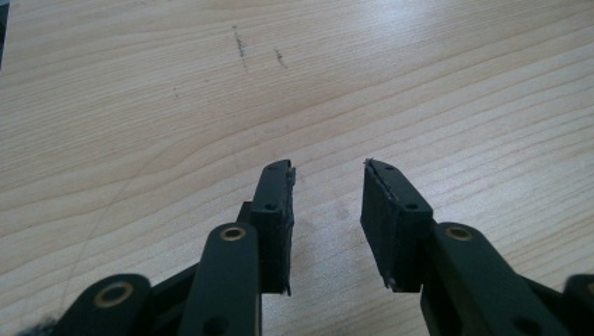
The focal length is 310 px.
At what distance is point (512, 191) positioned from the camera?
0.441 feet

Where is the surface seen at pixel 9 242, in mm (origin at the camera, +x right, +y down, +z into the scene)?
(-135, 35, 142)

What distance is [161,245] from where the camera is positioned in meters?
0.14

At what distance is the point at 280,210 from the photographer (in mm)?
74

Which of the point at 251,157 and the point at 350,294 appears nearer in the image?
the point at 350,294

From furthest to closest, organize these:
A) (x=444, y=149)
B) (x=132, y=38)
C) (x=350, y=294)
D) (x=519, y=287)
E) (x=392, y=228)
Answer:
(x=132, y=38) > (x=444, y=149) > (x=350, y=294) > (x=392, y=228) > (x=519, y=287)

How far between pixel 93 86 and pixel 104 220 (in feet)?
0.29

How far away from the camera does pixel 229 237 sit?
7.0 cm

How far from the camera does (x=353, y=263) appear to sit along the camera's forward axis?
0.13 m

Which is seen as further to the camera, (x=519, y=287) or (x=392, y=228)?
(x=392, y=228)

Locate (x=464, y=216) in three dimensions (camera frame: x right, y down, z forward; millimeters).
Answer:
(72, 21, 131)

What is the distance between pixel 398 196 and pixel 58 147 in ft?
0.59

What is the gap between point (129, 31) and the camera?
0.20m

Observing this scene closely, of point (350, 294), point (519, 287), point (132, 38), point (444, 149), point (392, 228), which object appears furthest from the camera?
point (132, 38)

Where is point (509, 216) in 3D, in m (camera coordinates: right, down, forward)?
(0.091, 0.021, 0.130)

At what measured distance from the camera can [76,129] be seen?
6.61 inches

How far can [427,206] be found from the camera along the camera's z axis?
0.243 feet

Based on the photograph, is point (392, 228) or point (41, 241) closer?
point (392, 228)

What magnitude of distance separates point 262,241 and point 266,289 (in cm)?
1.4

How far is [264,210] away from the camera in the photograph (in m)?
0.07

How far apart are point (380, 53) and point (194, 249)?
0.14 m

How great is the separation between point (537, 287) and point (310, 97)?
128 mm
